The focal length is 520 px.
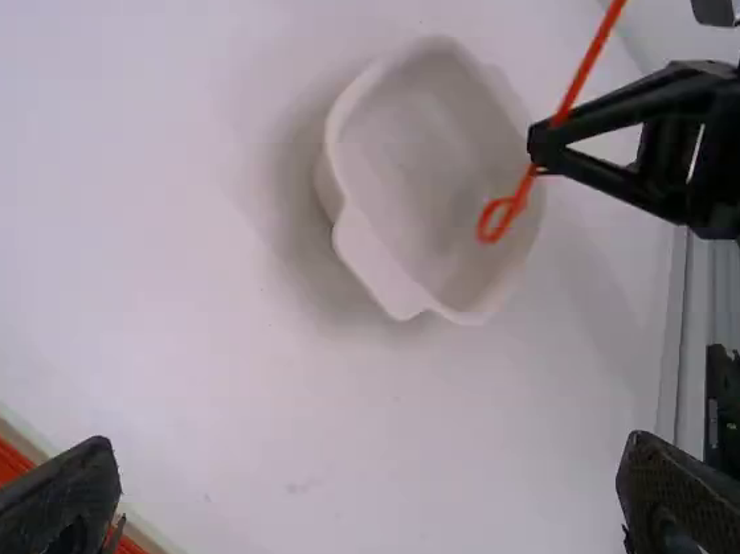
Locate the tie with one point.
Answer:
[591, 49]

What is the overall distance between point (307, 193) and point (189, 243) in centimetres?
7.6

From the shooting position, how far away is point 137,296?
0.670ft

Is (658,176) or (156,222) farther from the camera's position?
(658,176)

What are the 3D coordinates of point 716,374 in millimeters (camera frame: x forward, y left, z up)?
(482, -325, -92)

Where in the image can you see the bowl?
(383, 236)

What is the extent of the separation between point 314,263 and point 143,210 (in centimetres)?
8.7

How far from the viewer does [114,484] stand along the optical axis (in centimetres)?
9.3

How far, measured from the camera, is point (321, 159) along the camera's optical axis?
24.9cm

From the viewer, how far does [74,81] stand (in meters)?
0.212

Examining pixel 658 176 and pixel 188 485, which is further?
pixel 658 176

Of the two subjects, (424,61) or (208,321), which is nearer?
(208,321)

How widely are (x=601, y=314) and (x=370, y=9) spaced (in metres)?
0.321

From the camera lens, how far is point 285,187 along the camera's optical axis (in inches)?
10.59

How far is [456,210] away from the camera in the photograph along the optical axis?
1.179ft

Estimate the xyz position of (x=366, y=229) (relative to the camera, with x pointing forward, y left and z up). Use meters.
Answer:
(0.240, 0.002, 0.022)

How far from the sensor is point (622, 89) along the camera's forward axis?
9.83 inches

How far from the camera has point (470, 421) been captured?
31.2 cm

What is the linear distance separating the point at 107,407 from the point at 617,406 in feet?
1.308
